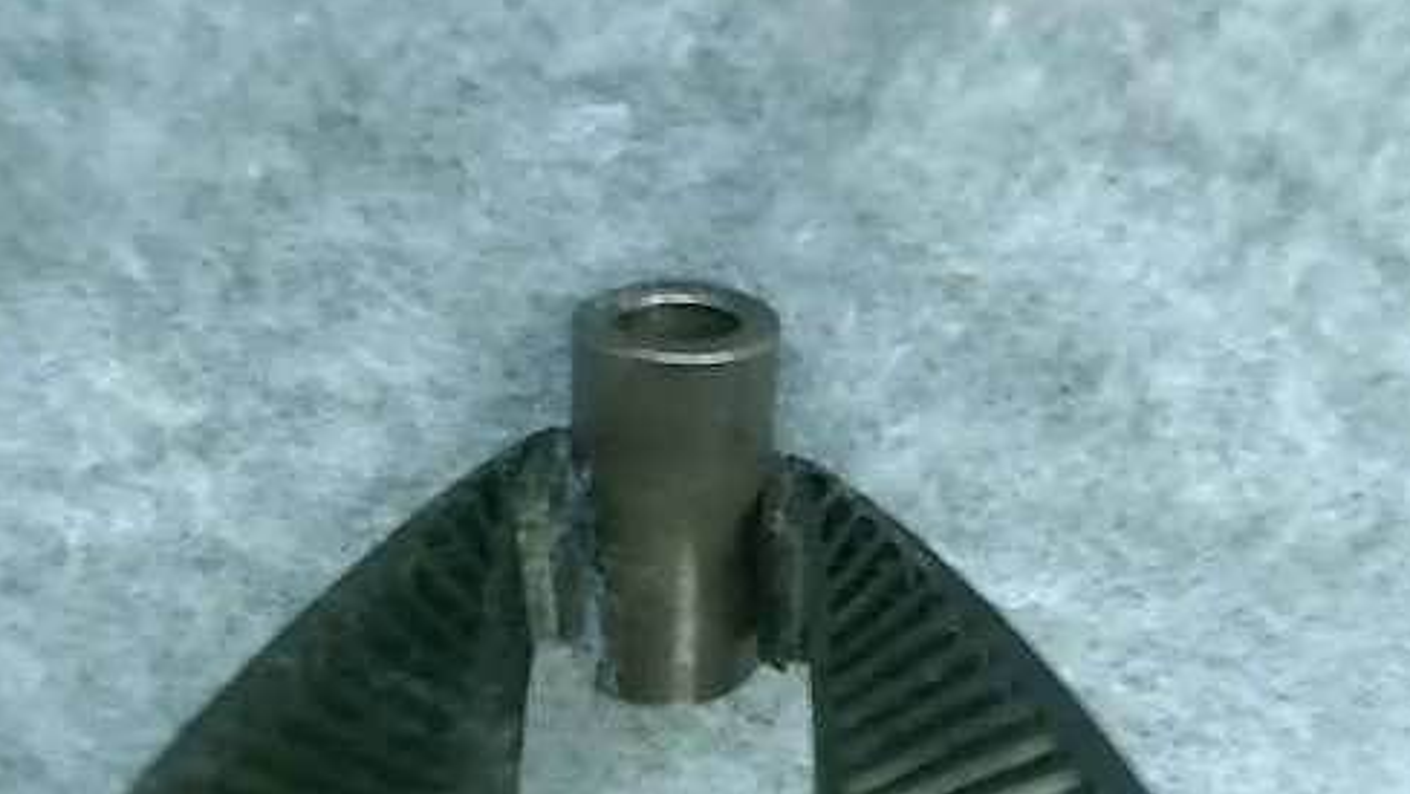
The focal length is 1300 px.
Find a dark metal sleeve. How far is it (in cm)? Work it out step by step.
Pixel: (674, 356)
Edge pixels: (674, 284), (674, 700)
Size in pixels = 700 − 284 = 416 px
Physical size ≈ 3.6 cm
Depth = focal length × physical size / size in pixels = 1300 × 3.6 / 416 = 11.2 cm
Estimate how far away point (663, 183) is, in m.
0.11
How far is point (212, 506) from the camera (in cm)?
12.5
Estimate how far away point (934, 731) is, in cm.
8.9
